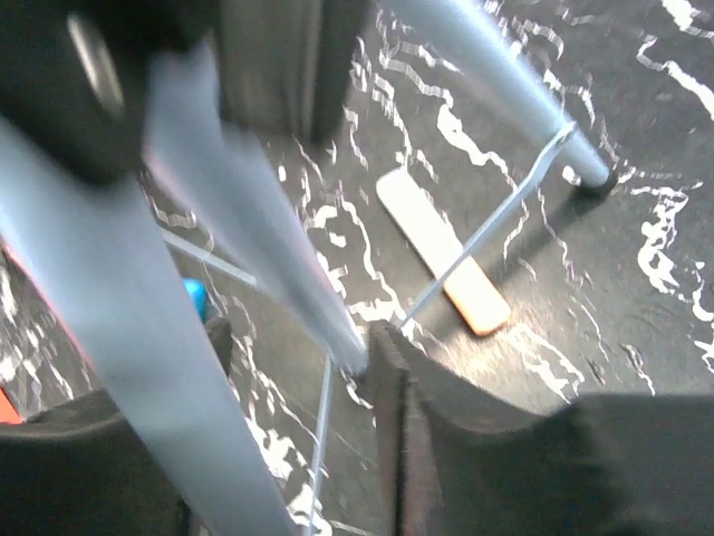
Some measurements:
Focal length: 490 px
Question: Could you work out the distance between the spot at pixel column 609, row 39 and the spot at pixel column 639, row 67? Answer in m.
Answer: Roughly 0.030 metres in a straight line.

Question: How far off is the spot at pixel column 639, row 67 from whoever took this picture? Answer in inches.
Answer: About 13.4 inches from the camera.

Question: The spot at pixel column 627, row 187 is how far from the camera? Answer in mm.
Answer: It's about 310 millimetres away.

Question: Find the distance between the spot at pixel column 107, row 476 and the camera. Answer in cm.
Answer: Roughly 6.3 centimetres from the viewpoint.

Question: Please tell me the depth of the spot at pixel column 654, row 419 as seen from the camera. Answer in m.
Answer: Maybe 0.035 metres.

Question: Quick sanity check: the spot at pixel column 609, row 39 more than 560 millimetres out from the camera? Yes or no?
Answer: no

